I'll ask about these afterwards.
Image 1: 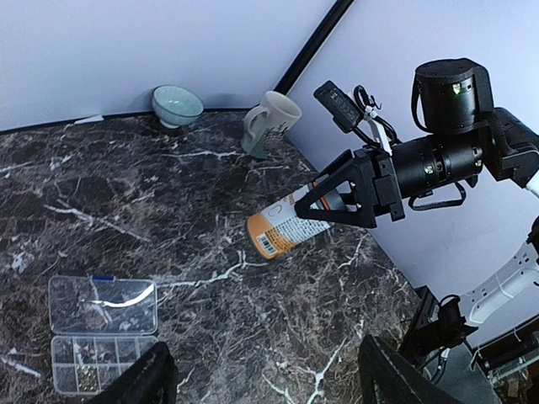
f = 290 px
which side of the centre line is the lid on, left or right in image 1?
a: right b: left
b
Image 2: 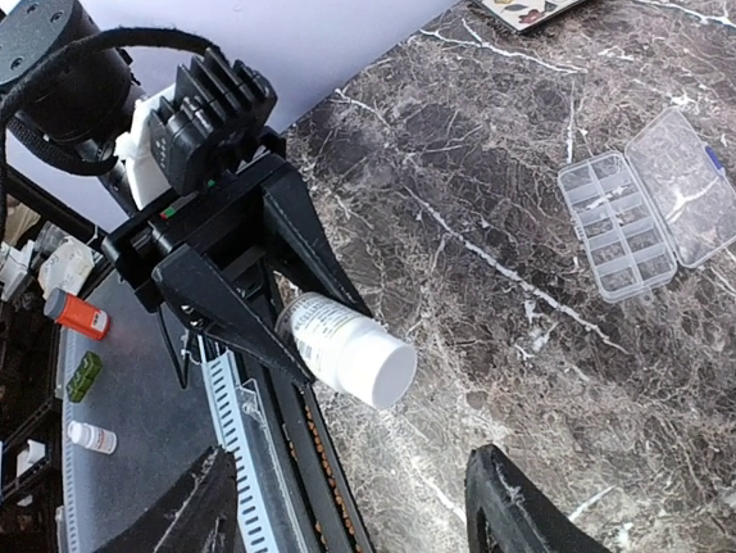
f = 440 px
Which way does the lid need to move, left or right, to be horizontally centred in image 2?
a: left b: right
a
